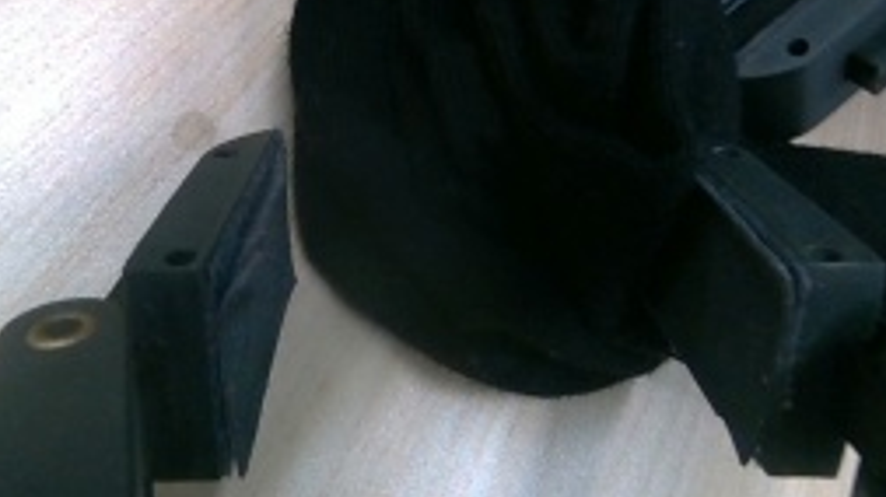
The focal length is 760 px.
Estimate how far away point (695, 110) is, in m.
0.084
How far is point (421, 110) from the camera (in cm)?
9.1
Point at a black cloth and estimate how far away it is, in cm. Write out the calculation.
Pixel: (516, 96)
Edge pixels: (292, 26), (696, 165)
Apparent span = sqrt((696 - 292)**2 + (165 - 26)**2) = 427 px
Physical span ~ 5.1 cm
Distance = focal length * physical span / apparent span = 760 * 5.1 / 427 = 9.1 cm
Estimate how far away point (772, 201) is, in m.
0.076
